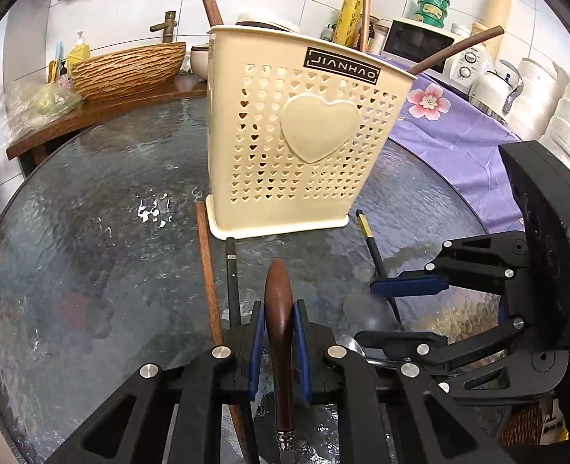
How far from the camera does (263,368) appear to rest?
12.7cm

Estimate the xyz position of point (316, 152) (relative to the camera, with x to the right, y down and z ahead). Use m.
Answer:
(0.021, -0.054, 0.156)

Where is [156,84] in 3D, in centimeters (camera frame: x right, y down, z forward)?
(-36.5, -43.1, 52.1)

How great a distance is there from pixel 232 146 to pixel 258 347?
11.0 centimetres

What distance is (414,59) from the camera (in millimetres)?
690

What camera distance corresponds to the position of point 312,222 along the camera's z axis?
0.704 ft

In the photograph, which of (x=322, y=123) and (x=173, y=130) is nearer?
(x=322, y=123)

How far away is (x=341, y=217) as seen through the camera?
226mm

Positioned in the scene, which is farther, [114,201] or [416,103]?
[416,103]

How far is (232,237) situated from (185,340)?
9.0cm

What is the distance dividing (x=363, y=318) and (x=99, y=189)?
29.7cm

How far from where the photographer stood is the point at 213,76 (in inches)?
4.06

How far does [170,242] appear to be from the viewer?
0.180 m

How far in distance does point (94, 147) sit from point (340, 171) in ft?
1.217

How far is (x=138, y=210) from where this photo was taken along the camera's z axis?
0.198 metres

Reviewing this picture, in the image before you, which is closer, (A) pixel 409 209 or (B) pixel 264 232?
(B) pixel 264 232

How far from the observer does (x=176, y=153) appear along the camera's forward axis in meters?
0.283
